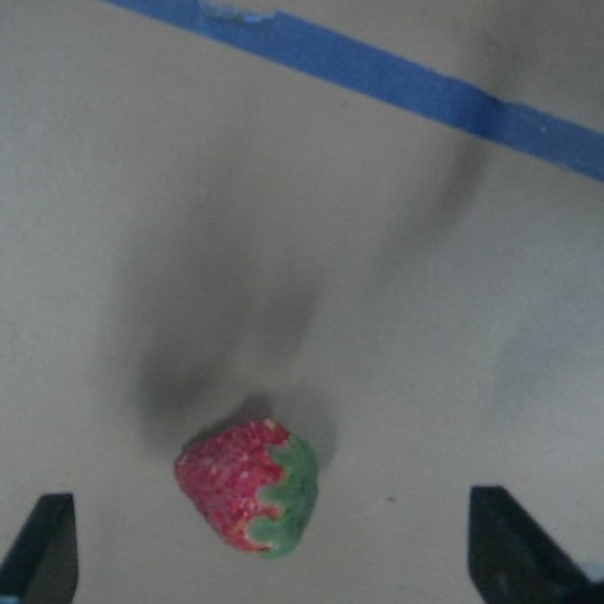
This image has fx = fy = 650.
Before the grasp: does the strawberry fit within a 1 centimeter grip aperture? Write 1 for yes and 0 for no. 0
At what distance from the camera does the strawberry appear? Maybe 15 centimeters.
